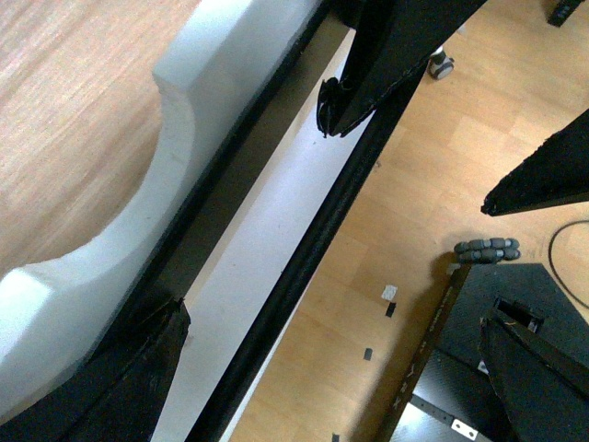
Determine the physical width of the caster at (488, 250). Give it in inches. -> roughly 2.2in
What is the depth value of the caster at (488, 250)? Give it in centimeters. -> roughly 83.5cm
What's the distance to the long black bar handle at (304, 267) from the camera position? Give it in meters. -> roughly 0.102m
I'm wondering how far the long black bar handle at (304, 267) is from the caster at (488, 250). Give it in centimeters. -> roughly 85.6cm
